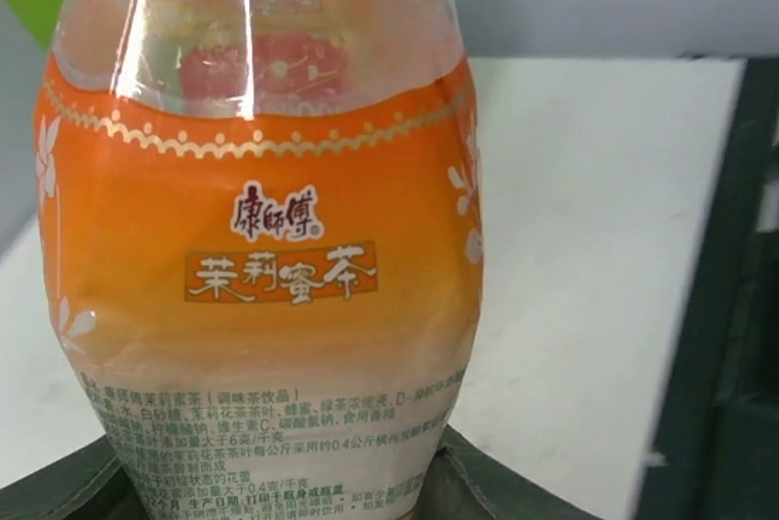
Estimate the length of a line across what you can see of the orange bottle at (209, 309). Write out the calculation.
Actual size ≈ 5.7 cm
Edge pixels: (51, 315), (479, 300)
Apparent size = √((479 − 51)² + (315 − 300)²) = 428 px
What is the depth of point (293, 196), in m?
0.070
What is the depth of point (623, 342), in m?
0.441
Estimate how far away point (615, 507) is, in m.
0.383
